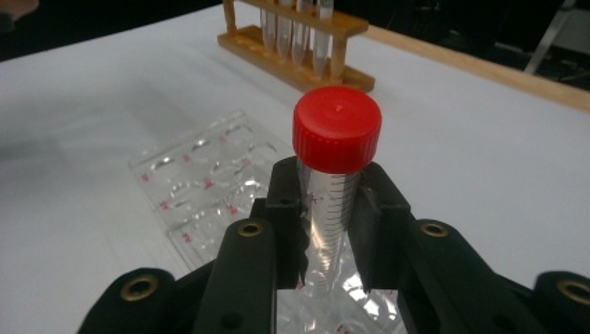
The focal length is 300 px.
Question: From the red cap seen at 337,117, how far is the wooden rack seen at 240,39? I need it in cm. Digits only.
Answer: 42

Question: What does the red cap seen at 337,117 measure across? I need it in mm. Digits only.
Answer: 16

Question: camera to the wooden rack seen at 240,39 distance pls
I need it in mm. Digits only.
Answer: 435

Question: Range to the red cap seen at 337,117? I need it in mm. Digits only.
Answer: 58

